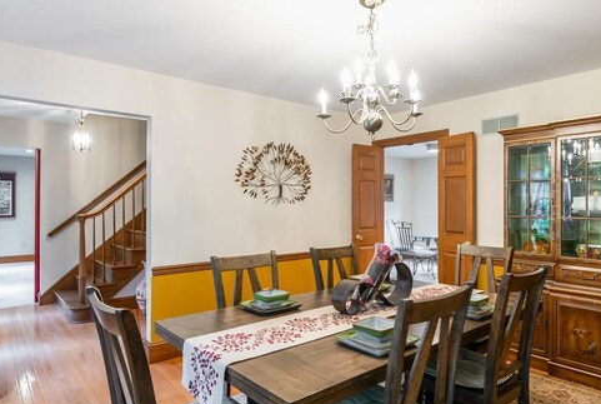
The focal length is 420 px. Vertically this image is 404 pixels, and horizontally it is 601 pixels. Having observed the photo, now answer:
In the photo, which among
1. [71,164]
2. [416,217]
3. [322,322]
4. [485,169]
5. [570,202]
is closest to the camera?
[322,322]

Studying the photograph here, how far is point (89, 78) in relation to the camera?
3.42m

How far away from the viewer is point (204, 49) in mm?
3117

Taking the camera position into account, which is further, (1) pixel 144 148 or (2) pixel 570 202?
(1) pixel 144 148

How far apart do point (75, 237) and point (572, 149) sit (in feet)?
20.7

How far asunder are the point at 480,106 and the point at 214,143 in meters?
2.66

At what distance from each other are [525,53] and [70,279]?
6249 mm

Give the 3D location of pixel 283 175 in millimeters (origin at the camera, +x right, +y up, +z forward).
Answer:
(-176, 280, 4511)

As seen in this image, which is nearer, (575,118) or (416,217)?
(575,118)

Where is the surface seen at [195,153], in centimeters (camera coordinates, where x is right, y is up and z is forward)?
(-95, 45, 393)

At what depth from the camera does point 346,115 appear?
507 cm

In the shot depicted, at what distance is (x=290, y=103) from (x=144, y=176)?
103 inches

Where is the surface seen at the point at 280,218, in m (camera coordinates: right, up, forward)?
(-0.20, -0.18, 4.49)

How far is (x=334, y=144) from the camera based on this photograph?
4925 millimetres

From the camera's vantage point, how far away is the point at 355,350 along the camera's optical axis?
1686 mm

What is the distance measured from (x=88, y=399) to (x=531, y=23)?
3.89 meters

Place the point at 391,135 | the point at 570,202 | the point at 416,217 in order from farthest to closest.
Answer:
the point at 416,217
the point at 391,135
the point at 570,202

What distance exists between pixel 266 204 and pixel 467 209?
6.75 ft

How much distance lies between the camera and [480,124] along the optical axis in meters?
4.08

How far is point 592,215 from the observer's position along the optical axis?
3.09 metres

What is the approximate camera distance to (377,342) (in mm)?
1674

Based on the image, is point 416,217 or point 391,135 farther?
point 416,217

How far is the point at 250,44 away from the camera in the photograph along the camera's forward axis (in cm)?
298
